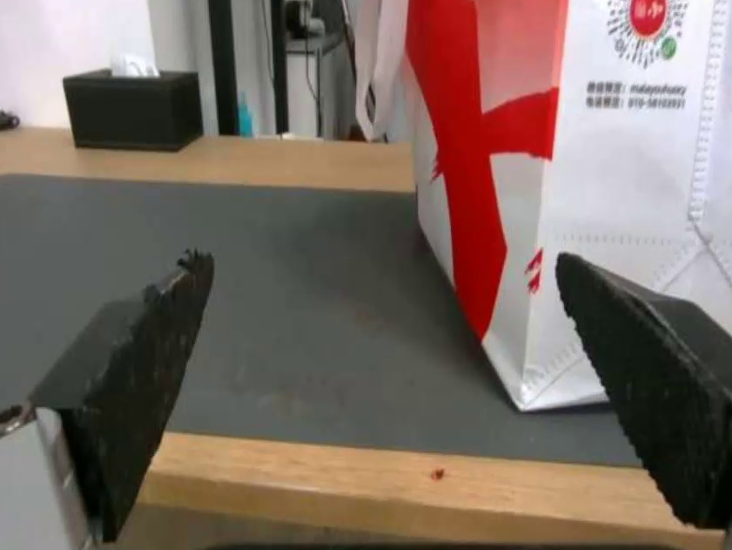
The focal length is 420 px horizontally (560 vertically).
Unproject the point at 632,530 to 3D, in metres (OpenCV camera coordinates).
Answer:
(0.156, 0.112, 0.250)

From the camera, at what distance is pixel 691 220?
25.9cm

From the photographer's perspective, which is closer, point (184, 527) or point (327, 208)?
point (184, 527)

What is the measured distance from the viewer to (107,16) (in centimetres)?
80.9

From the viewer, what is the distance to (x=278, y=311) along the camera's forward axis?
15.60 inches

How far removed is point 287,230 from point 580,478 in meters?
0.37

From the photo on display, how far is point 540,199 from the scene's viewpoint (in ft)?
0.84

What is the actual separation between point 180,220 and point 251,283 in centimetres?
16.9

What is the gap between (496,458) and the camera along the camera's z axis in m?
0.28

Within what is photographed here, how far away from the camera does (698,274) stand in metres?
0.27

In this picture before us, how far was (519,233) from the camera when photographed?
0.27 m

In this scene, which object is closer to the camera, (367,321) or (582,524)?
(582,524)

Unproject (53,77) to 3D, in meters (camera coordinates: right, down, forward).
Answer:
(-0.654, -0.310, 0.854)

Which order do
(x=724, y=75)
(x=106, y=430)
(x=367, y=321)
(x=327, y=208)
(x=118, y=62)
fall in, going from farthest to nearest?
(x=118, y=62)
(x=327, y=208)
(x=367, y=321)
(x=724, y=75)
(x=106, y=430)

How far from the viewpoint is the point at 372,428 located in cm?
29.8

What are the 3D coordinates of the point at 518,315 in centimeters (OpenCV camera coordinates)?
(10.2, 2.0, 28.6)

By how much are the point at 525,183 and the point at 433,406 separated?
0.14 metres

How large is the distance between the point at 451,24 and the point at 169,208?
43.3cm

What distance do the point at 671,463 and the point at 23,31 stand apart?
3.714ft

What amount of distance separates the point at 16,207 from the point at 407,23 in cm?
56.0

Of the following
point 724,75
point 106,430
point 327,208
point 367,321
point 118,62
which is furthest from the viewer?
point 118,62

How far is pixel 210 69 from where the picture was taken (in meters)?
1.09
